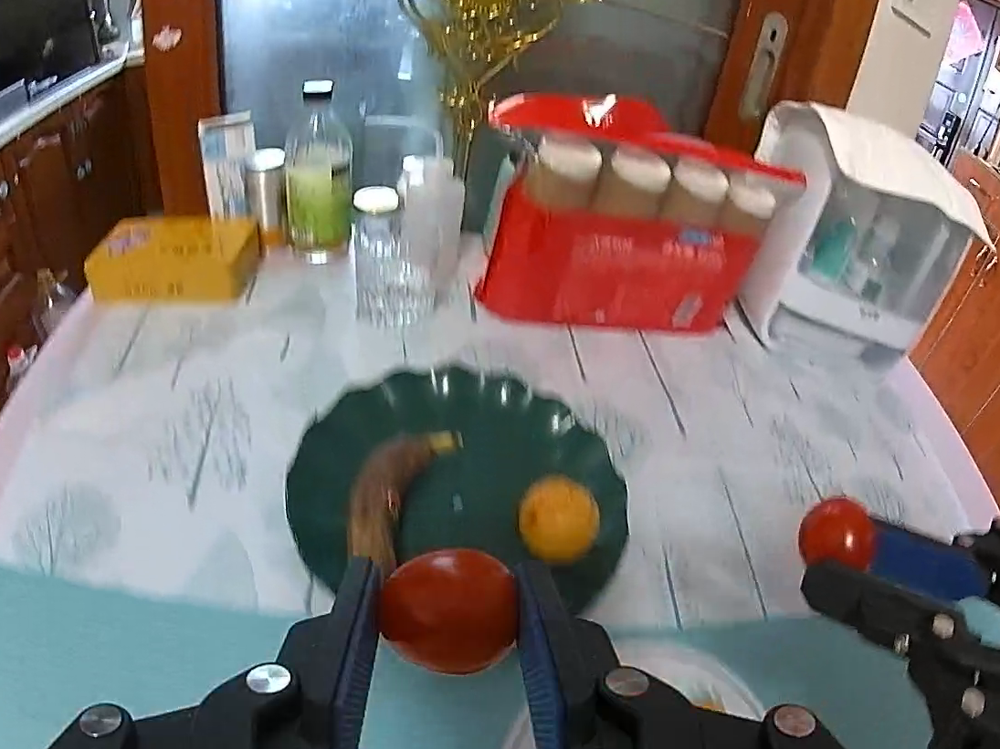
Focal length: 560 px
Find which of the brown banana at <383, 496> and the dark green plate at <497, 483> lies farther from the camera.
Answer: the dark green plate
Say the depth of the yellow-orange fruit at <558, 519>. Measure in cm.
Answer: roughly 35.3 centimetres
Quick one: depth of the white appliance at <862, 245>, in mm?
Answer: roughly 476 millimetres
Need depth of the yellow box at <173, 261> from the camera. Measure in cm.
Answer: roughly 51.3 centimetres
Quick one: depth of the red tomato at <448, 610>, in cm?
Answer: roughly 11.2 centimetres
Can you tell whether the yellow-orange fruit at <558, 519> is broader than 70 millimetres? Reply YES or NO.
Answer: NO
